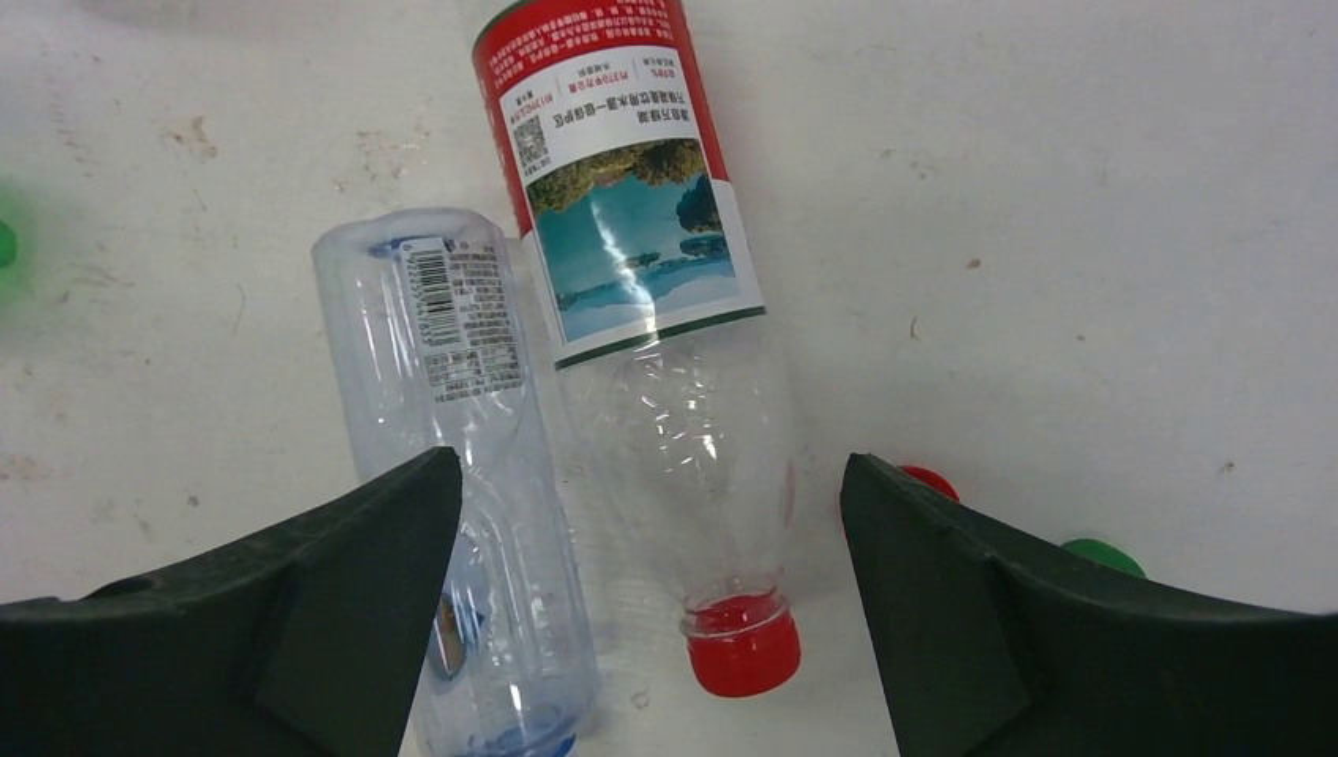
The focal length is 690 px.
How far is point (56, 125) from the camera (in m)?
0.240
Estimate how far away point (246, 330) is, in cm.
23.9
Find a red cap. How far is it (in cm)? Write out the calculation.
Pixel: (740, 631)
Edges: (692, 660), (795, 631)
Size in the image = sqrt((795 - 692)**2 + (660 - 631)**2) = 107 px
Real size ~ 3.0 cm
Depth = focal length * real size / size in the image = 690 * 3.0 / 107 = 19.3 cm
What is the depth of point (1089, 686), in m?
0.063
